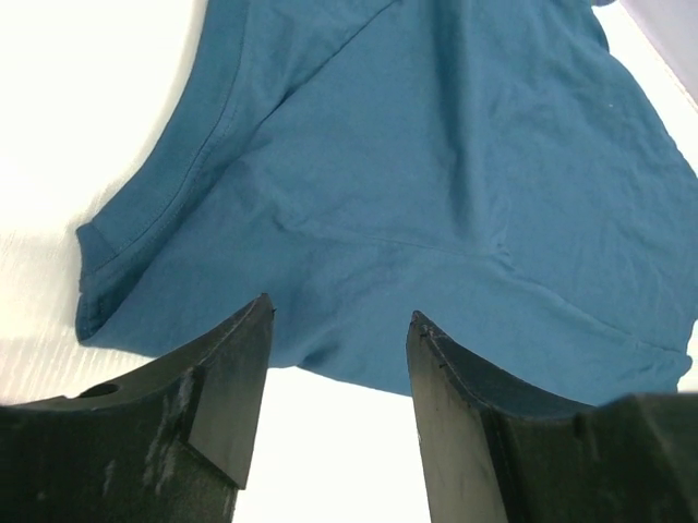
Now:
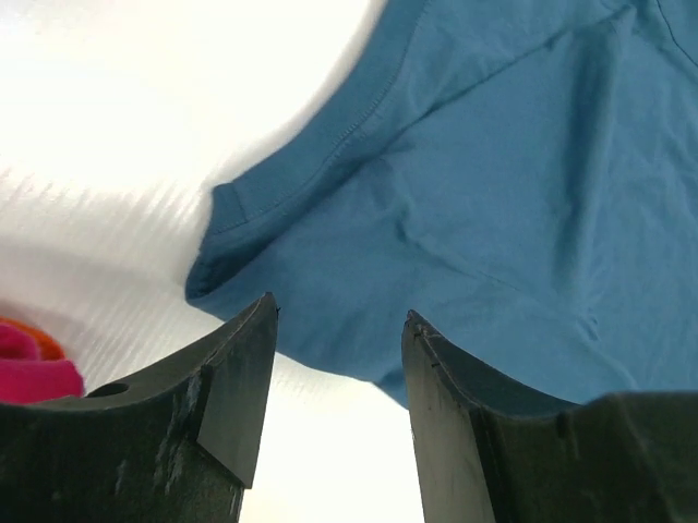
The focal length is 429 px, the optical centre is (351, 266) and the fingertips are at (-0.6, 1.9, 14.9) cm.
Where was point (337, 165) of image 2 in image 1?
[202, 174]
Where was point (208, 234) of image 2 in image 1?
[83, 276]
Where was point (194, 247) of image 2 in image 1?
[73, 291]
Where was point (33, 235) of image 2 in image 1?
out of view
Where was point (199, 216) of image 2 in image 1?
[67, 261]
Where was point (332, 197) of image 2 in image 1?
[197, 211]
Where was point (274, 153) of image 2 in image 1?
[127, 182]
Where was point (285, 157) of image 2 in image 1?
[141, 182]
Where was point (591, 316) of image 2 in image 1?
[502, 250]
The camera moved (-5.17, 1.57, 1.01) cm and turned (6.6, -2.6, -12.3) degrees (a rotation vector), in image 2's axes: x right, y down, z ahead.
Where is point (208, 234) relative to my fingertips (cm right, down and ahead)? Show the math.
Match in image 1: (83, 276)
Lens distortion: small
Corrected for the turn = (83, 276) rotated by (-6.6, 2.6, 12.3) degrees = (107, 270)
Shift in x = 107 - 208 = -101 px
Pixels from centre = 107 - 351 = -244 px
Depth = (focal length · move right - pixels from centre · move ahead) / shift = (429 · (-5.17) - (-244) · 1.01) / (-101) = (-2217.93 - (-246.44)) / (-101) = -1971.49 / (-101) = 19.5 cm
Right of the camera = (x - centre x) · depth / focal length = (208 - 351) · 19.5 / 429 = -6.5 cm
Down from the camera = (y - centre y) · depth / focal length = (234 - 266) · 19.5 / 429 = -1.5 cm
Offset = (right, down, depth) - fingertips = (-6.5, -1.5, 19.5) - (-0.6, 1.9, 14.9) = (-5.9, -3.4, 4.6) cm
If I closed now, would that point be between the fingertips? no
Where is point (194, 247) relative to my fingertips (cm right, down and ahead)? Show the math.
Match in image 1: (73, 291)
Lens distortion: small
Corrected for the turn = (73, 291) rotated by (-6.6, 2.6, 12.3) degrees = (94, 283)
Shift in x = 94 - 194 = -100 px
Pixels from centre = 94 - 351 = -257 px
Depth = (focal length · move right - pixels from centre · move ahead) / shift = (429 · (-5.17) - (-257) · 1.01) / (-100) = (-2217.93 - (-259.57)) / (-100) = -1958.36 / (-100) = 19.6 cm
Right of the camera = (x - centre x) · depth / focal length = (194 - 351) · 19.6 / 429 = -7.2 cm
Down from the camera = (y - centre y) · depth / focal length = (247 - 266) · 19.6 / 429 = -0.9 cm
Offset = (right, down, depth) - fingertips = (-7.2, -0.9, 19.6) - (-0.6, 1.9, 14.9) = (-6.6, -2.8, 4.7) cm
If I closed now, would that point be between the fingertips? no
